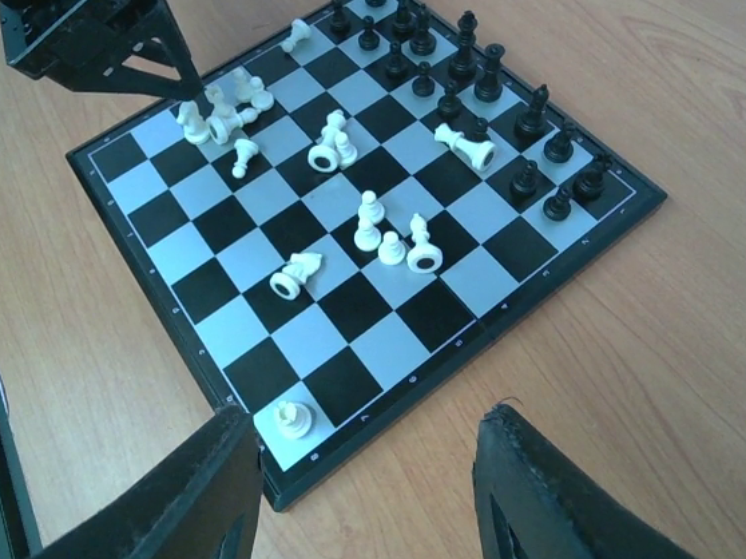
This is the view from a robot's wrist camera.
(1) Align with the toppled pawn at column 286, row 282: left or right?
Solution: Left, no doubt.
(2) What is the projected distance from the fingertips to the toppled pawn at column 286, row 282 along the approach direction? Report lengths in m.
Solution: Roughly 0.180 m ahead of the tips.
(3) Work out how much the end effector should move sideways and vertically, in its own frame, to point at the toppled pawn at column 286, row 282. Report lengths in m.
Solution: It's 0.045 m to the left and 0.071 m down in the gripper's frame.
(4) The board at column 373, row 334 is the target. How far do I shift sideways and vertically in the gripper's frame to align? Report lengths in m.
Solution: The sideways and vertical offset from the gripper's axis to the board at column 373, row 334 is 0.003 m to the right and 0.096 m down.
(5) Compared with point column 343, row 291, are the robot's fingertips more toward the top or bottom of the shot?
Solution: The robot's fingertips are nearer the bottom of the shot than point column 343, row 291.
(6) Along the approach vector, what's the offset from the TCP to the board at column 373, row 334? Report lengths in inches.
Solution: About 6.6 in, forward only.
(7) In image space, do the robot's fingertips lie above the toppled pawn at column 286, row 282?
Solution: No.
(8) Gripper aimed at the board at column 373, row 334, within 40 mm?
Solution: No
